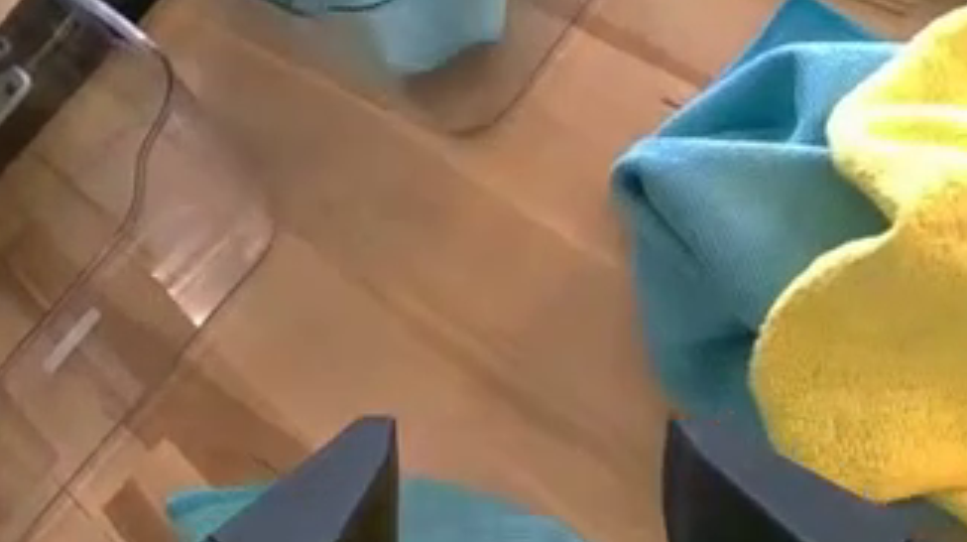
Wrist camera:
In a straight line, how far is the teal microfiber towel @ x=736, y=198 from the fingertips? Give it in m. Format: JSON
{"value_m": 0.237}

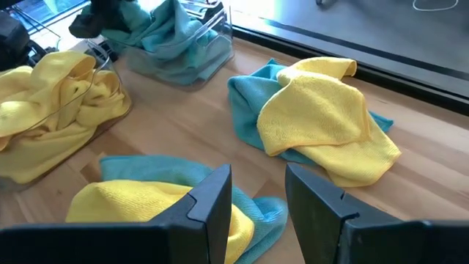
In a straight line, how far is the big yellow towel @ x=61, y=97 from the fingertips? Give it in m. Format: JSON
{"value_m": 0.385}

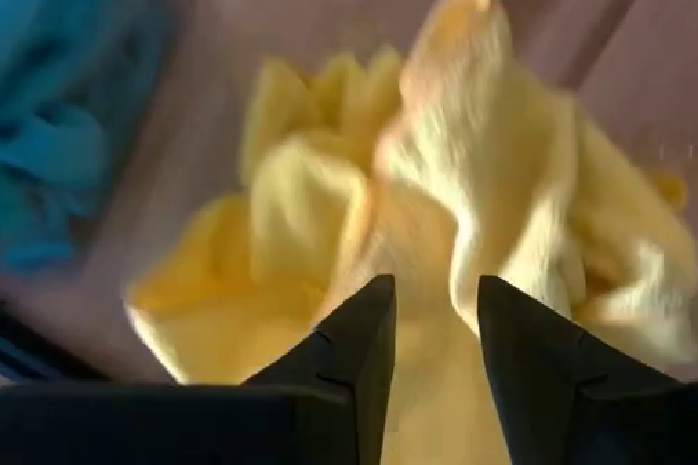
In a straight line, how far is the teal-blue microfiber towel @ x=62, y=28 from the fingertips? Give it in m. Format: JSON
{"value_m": 0.201}

